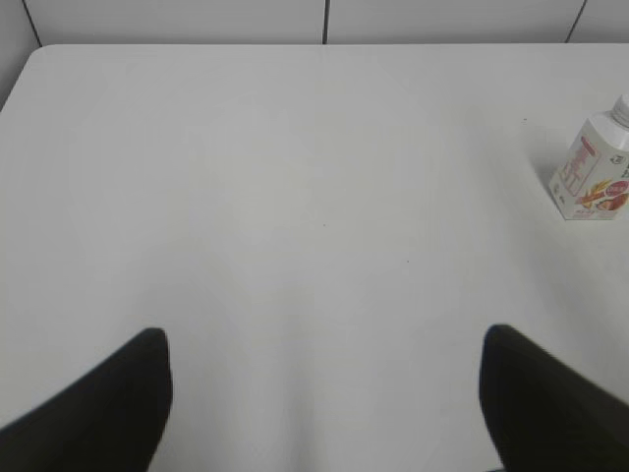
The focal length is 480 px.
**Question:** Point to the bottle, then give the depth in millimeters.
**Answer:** (594, 173), 392 mm

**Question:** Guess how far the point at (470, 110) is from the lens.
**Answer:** 534 mm

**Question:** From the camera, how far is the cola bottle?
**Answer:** There isn't a cola bottle in this view.

